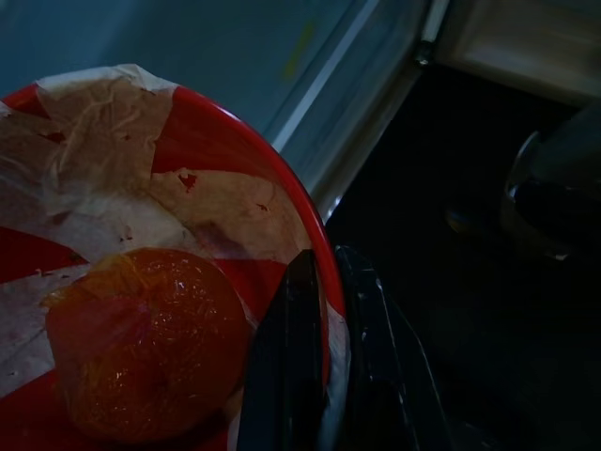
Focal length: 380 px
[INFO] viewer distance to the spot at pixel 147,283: 11.2 centimetres
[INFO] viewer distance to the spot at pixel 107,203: 12.3 centimetres
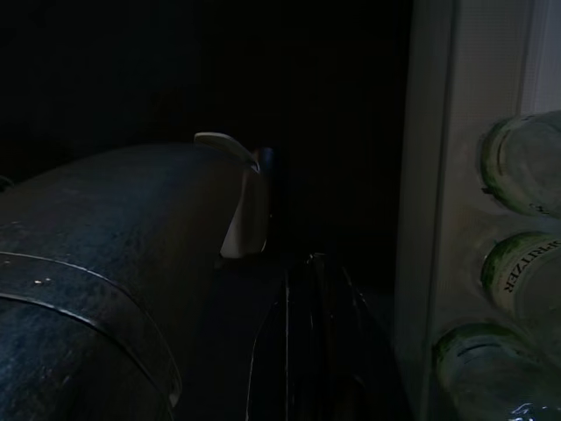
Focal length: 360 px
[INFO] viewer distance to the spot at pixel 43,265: 8.4 centimetres
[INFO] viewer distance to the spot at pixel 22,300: 8.6 centimetres
